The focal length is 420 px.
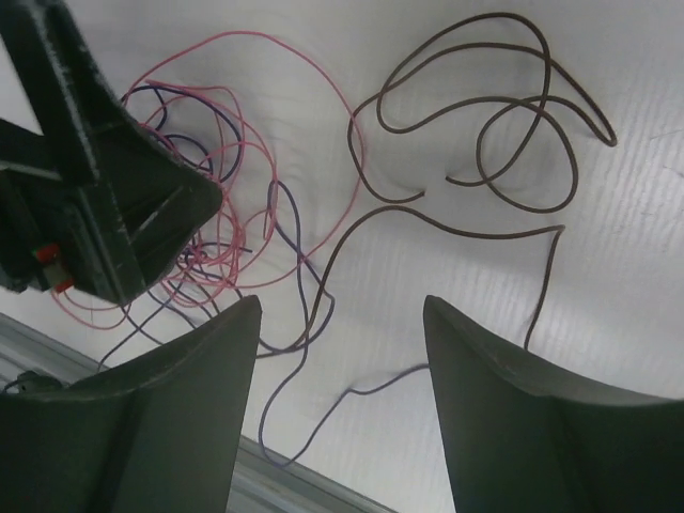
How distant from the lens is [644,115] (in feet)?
0.507

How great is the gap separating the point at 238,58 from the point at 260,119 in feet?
0.104

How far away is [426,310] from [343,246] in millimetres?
82

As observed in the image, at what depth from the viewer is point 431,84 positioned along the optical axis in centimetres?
18.1

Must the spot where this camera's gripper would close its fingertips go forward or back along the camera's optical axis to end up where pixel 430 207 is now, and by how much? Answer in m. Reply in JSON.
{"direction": "forward", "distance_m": 0.046}

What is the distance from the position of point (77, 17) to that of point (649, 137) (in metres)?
0.303

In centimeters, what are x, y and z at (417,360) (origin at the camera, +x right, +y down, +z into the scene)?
(3.7, 5.4, 21.9)

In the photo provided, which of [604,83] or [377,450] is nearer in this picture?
[604,83]

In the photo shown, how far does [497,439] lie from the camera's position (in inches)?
3.05

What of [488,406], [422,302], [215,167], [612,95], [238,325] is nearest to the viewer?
[488,406]

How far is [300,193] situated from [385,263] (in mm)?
57

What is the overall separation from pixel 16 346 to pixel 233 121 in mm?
320

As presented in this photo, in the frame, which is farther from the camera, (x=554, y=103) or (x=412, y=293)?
(x=412, y=293)

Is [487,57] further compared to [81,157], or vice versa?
[487,57]

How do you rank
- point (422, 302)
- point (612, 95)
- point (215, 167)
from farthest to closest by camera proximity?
1. point (215, 167)
2. point (422, 302)
3. point (612, 95)

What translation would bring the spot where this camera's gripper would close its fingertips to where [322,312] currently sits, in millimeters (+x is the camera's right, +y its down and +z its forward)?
(-12, 13, 84)

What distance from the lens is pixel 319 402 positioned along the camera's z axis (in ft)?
0.827

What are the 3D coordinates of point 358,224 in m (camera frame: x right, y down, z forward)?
(0.006, -0.016, 0.212)

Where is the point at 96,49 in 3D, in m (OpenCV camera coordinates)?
(-0.149, -0.123, 0.245)

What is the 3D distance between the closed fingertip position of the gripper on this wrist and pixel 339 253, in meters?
0.073

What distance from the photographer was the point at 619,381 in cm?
18.2

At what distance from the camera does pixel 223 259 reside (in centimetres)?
25.0

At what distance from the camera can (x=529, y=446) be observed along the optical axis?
64 mm

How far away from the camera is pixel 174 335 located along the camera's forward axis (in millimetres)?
284

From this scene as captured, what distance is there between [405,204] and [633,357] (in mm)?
119

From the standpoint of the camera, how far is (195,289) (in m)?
0.265

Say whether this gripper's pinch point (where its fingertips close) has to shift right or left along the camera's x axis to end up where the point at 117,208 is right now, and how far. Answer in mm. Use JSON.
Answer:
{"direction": "left", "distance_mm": 78}
